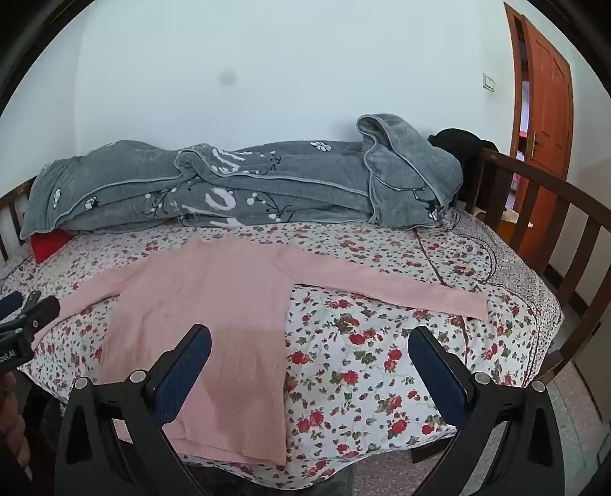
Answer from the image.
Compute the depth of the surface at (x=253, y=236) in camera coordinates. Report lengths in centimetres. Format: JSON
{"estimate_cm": 62.3}
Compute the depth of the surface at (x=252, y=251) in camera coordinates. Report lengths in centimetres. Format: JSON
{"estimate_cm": 54.4}
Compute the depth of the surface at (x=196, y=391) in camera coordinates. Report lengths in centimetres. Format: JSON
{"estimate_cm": 25.2}
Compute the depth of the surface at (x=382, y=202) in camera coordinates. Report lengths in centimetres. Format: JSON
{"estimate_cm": 65.3}
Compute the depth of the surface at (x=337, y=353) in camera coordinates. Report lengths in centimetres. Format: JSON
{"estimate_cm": 30.6}
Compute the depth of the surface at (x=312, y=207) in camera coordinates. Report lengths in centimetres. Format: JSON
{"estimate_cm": 68.7}
